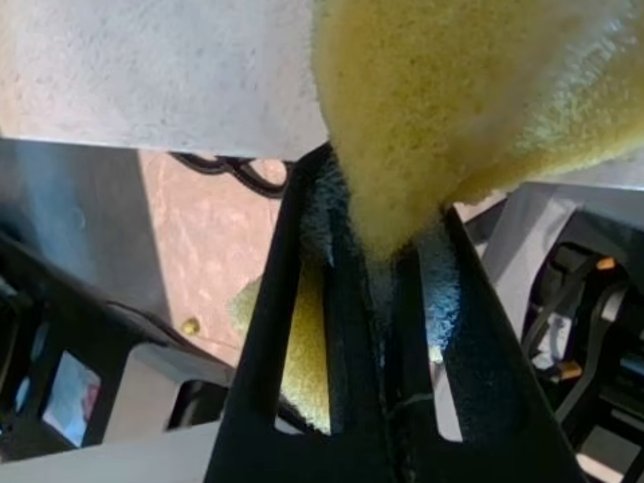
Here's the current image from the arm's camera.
Query: checking depth order, the point at <260, 199> or the point at <11, 430> nearer the camera?
Result: The point at <11, 430>
Query: checking depth order, the point at <303, 307> or the point at <30, 434> nearer the camera?
Result: The point at <303, 307>
Query: checking depth order, the point at <216, 191> or the point at <14, 215> nearer the camera?
Result: The point at <216, 191>
Query: What's the camera's distance to the point at <145, 362> (centimetres)?
Result: 58.4cm
